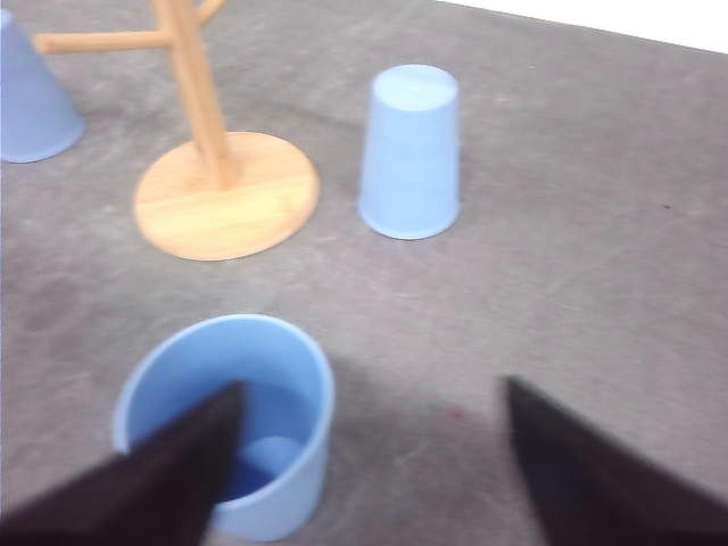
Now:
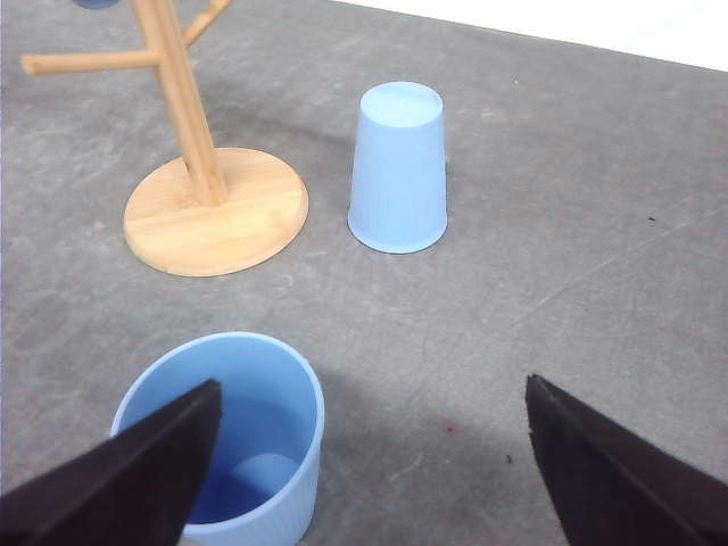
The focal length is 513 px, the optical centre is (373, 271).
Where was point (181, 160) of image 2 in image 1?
[192, 144]
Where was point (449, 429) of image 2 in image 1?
[457, 415]
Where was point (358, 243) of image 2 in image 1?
[368, 229]
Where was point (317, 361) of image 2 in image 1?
[326, 345]
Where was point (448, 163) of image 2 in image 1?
[460, 148]
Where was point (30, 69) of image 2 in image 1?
[42, 48]
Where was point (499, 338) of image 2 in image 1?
[509, 325]
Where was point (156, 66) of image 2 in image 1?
[168, 47]
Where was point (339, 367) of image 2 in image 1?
[348, 353]
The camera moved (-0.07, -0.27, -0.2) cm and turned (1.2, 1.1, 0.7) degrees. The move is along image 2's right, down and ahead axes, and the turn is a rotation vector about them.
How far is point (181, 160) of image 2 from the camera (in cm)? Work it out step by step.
Match in image 1: (192, 144)
Lens distortion: small
Corrected for the turn = (192, 144) rotated by (-1.2, -1.1, -0.7) degrees = (180, 157)
Shift in y = 157 - 160 = -3 px, too small to triangulate
Depth: about 46.4 cm
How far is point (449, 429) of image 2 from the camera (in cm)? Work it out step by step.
Match in image 1: (457, 415)
Lens distortion: small
Corrected for the turn = (457, 415) rotated by (-1.2, -1.1, -0.7) degrees = (449, 425)
Shift in y = 425 - 429 = -4 px, too small to triangulate
Depth: about 31.2 cm
